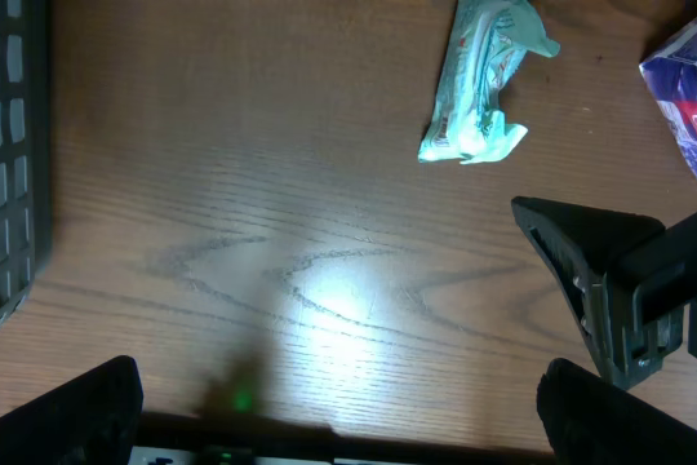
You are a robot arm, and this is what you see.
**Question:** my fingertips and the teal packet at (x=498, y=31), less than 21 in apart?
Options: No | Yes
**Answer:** Yes

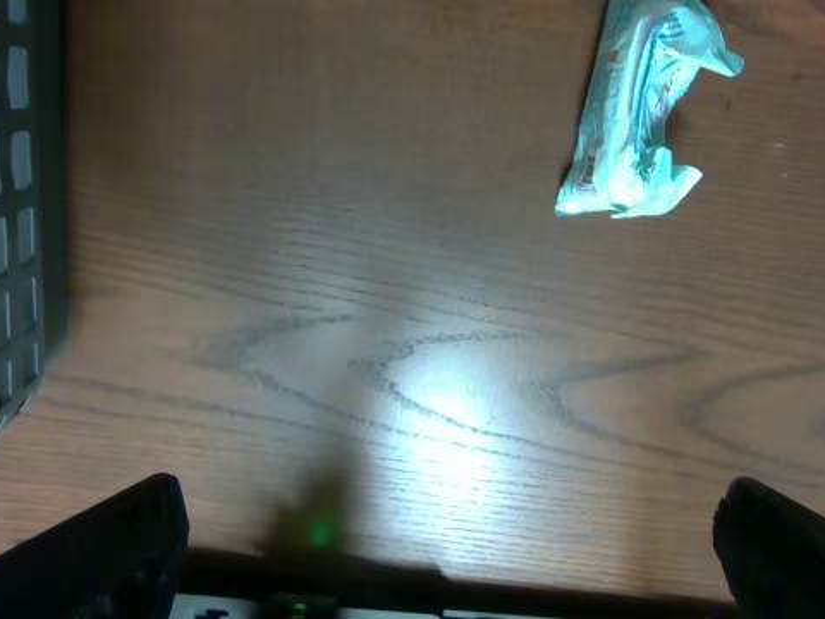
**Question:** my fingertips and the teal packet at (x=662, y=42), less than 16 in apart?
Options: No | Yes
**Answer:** Yes

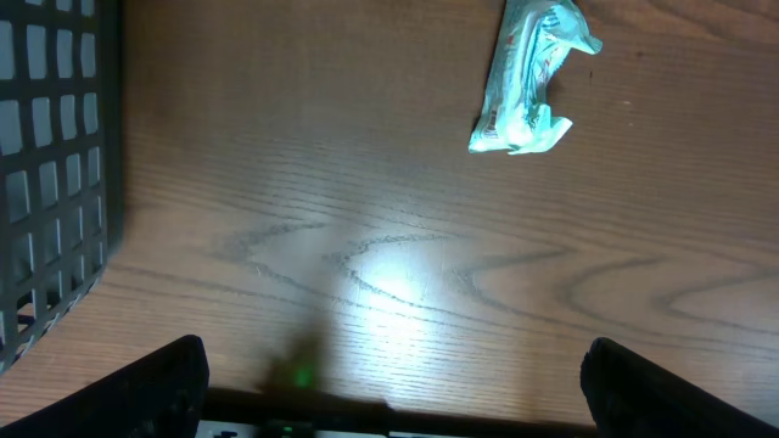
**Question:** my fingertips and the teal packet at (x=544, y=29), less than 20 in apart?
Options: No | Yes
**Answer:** Yes

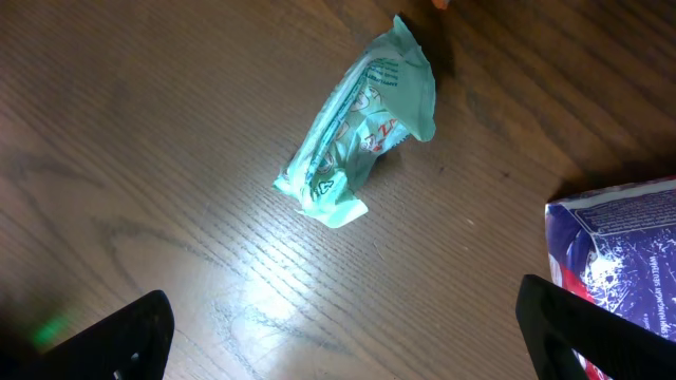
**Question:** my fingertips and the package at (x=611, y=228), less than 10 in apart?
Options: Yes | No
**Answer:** Yes

